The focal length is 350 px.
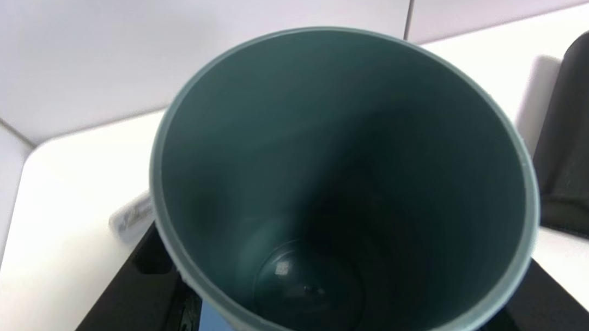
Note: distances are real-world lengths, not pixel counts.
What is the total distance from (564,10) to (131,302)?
1.569 ft

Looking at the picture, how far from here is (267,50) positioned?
10.0 cm

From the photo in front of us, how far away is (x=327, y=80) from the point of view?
0.112 m

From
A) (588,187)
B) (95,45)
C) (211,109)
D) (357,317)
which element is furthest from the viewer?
(95,45)

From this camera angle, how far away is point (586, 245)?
249 mm

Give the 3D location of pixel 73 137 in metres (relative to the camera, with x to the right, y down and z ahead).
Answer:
(-0.239, -0.030, 0.373)

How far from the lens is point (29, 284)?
0.288 m

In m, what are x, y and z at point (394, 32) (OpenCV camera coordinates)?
(0.100, -0.133, 0.358)

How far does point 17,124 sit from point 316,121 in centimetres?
37.0

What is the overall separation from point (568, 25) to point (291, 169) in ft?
1.258

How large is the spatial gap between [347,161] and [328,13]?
23.0 centimetres

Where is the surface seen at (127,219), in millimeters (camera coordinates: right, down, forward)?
(-142, 46, 292)

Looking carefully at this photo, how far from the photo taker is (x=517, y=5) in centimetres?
36.7

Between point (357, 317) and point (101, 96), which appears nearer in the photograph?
point (357, 317)

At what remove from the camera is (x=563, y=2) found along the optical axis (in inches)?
14.90

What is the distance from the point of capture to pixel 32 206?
1.089ft

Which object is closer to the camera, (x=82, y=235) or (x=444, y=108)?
(x=444, y=108)

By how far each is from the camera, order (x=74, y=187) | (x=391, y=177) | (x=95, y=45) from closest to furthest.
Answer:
(x=391, y=177) < (x=95, y=45) < (x=74, y=187)

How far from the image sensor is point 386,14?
33.8cm

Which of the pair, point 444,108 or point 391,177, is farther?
point 391,177

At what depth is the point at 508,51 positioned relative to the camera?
0.355 meters

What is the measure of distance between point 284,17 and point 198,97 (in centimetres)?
25.2

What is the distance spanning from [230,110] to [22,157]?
0.375 meters
